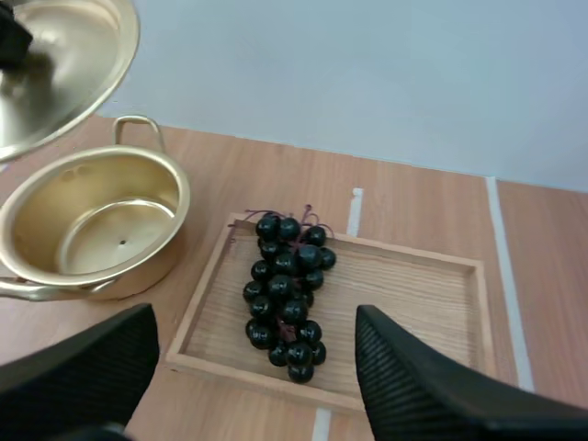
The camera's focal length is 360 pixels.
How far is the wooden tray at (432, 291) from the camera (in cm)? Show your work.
True size: about 15.9 cm
Edge pixels: (322, 406), (355, 238)
Apparent size = sqrt((355 - 322)^2 + (406 - 238)^2) = 171 px
Distance from the camera = focal length * true size / apparent size = 360 * 15.9 / 171 = 33.5 cm
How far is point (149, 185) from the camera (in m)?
0.389
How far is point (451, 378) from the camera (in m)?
0.068
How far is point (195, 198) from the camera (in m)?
0.423
